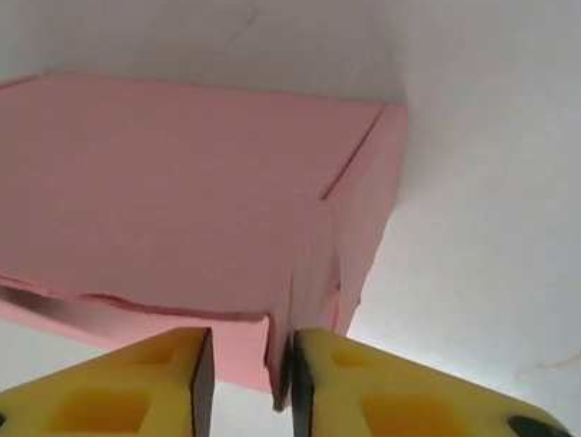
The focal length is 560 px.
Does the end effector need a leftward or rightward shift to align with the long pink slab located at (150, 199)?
Left
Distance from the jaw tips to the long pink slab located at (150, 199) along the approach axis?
0.03 meters
